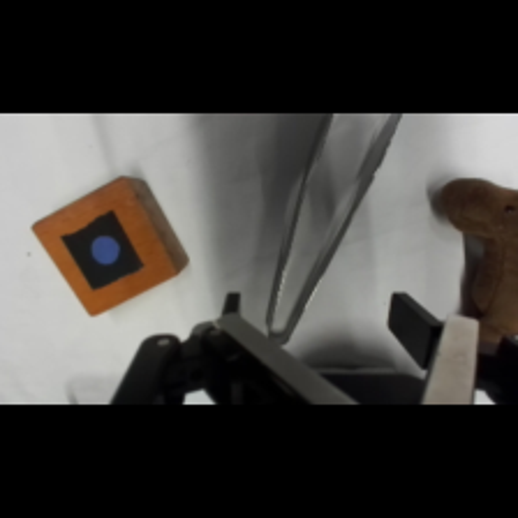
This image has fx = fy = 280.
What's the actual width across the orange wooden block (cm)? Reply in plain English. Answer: Measured across, the orange wooden block comes to 9.5cm.
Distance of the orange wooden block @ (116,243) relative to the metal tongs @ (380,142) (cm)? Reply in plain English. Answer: The estimated distance from the orange wooden block @ (116,243) to the metal tongs @ (380,142) is 24.7cm.
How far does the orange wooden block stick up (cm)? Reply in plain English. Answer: In this pose, the height of the orange wooden block is 4.0cm.
